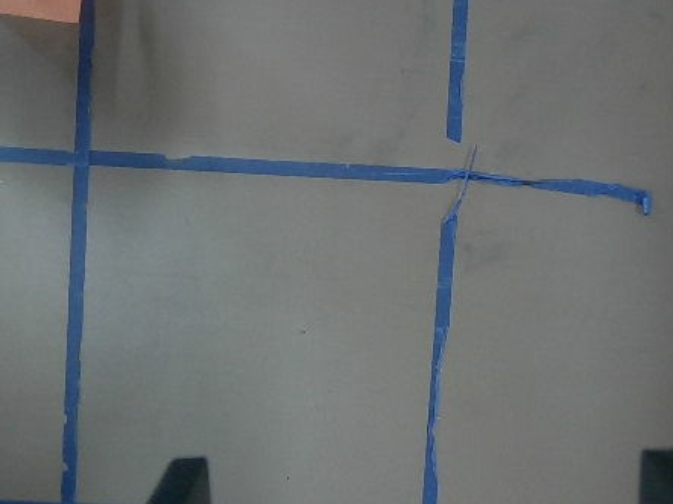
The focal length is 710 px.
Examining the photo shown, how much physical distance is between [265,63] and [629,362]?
31.8cm

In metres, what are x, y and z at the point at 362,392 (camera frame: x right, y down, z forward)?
(0.018, 0.095, 0.483)

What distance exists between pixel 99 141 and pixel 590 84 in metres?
0.327

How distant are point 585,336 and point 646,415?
0.230 feet

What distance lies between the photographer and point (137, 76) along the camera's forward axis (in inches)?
18.24

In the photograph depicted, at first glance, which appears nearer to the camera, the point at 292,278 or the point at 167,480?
the point at 167,480

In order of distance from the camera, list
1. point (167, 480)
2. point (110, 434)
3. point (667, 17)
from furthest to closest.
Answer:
point (110, 434)
point (667, 17)
point (167, 480)

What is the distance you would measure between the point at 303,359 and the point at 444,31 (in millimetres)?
238

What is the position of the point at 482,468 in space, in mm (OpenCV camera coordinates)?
(100, 148, 487)

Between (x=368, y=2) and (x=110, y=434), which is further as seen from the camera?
(x=110, y=434)

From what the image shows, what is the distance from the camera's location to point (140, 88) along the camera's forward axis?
464mm

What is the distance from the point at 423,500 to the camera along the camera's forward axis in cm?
49.0

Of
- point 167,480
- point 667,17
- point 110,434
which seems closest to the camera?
point 167,480

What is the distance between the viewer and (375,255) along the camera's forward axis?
0.473 m

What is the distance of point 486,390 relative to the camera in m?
0.481

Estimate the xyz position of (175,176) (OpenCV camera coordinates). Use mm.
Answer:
(-106, -50, 470)

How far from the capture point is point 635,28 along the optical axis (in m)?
0.453

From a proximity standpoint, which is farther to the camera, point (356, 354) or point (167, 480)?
point (356, 354)

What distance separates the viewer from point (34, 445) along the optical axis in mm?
490

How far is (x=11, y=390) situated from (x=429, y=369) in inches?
11.05

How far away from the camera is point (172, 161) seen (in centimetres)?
46.9

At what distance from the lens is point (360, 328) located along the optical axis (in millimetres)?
478

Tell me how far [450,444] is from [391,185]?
18.1 cm
